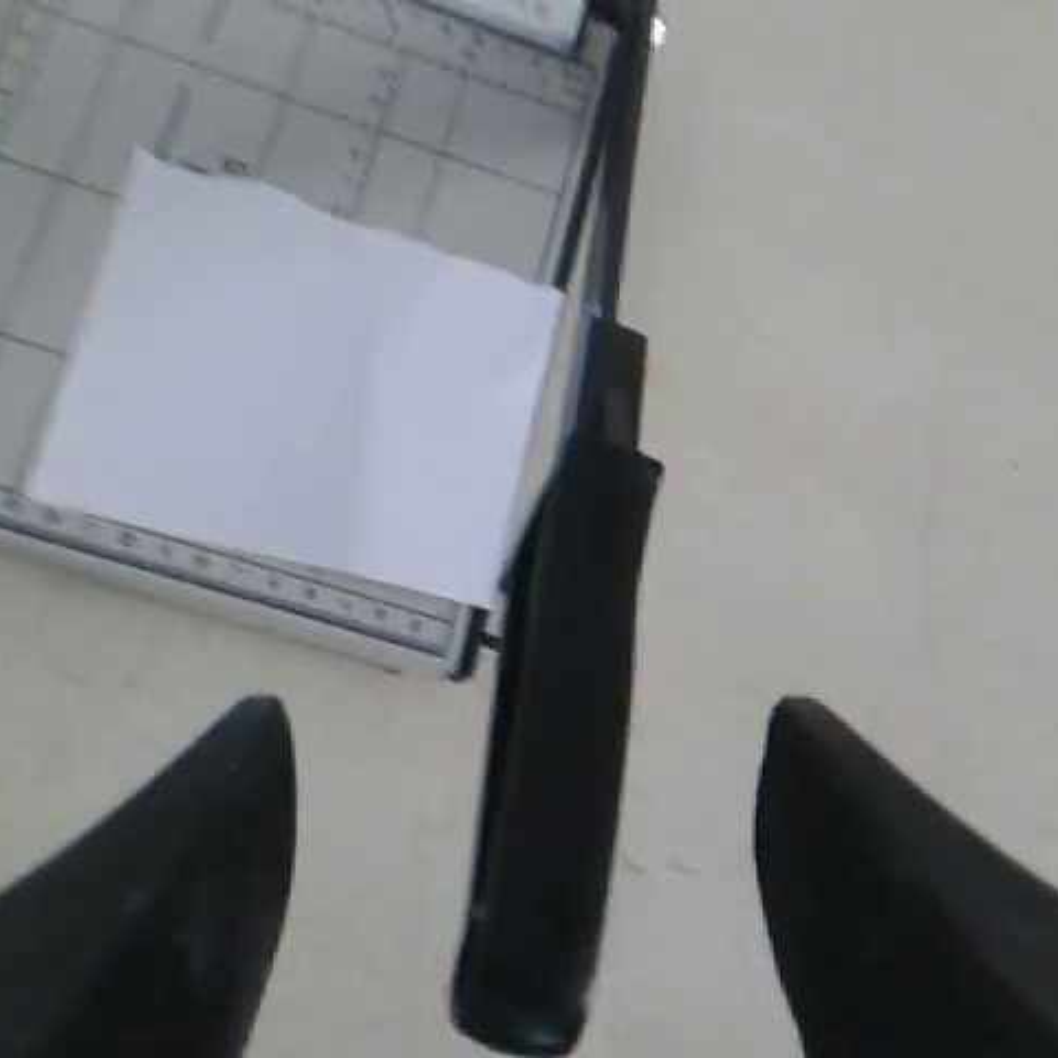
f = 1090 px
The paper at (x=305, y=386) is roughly 13.1 cm across.
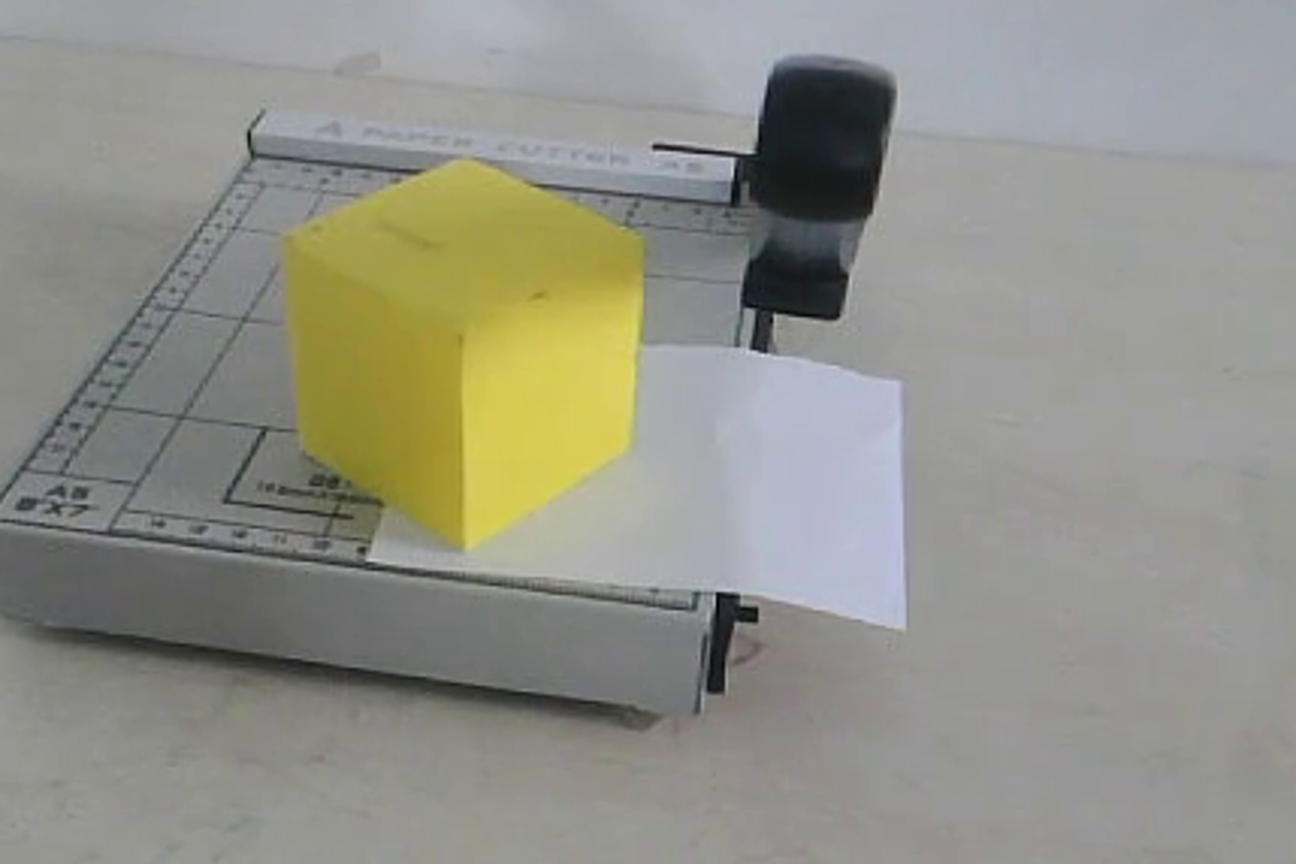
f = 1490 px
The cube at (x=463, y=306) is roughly 8.2 cm across.
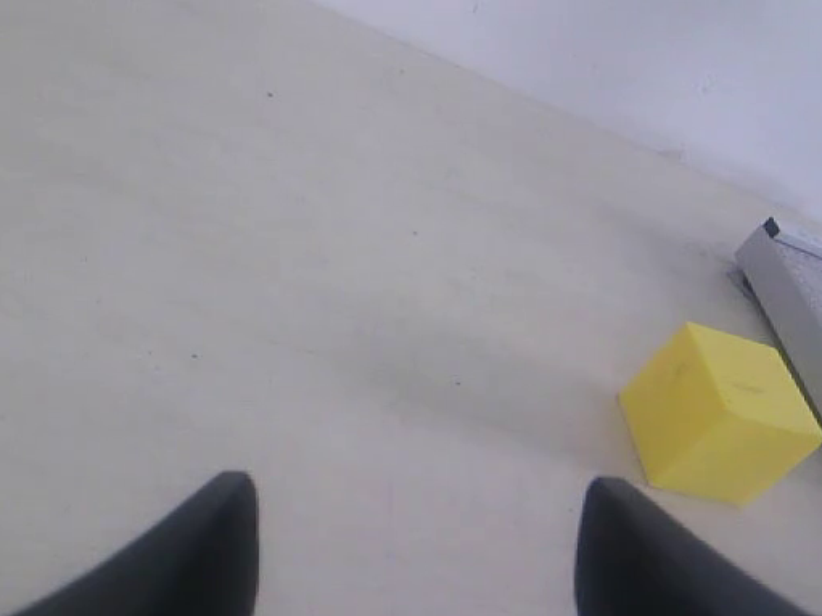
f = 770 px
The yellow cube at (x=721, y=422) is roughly 9.1 cm across.
